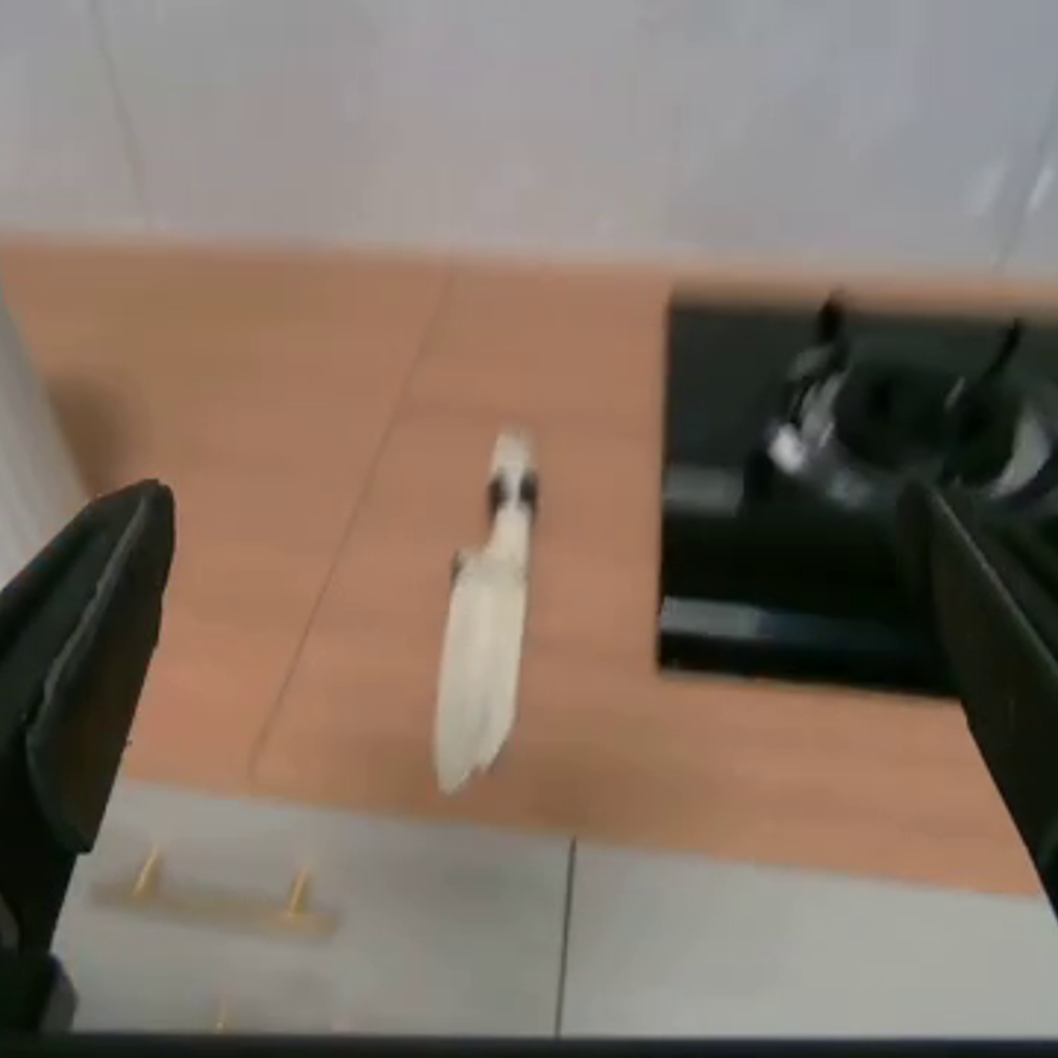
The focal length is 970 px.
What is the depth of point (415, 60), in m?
0.83
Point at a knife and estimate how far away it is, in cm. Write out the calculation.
Position in the image: (480, 615)
Opposite edges: (447, 607), (523, 615)
Size in pixels = sqrt((523 - 447)^2 + (615 - 607)^2) = 76 px
Physical size: about 4.2 cm
Depth = focal length * physical size / size in pixels = 970 * 4.2 / 76 = 53.6 cm
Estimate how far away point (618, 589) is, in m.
0.55
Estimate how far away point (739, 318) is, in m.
0.74
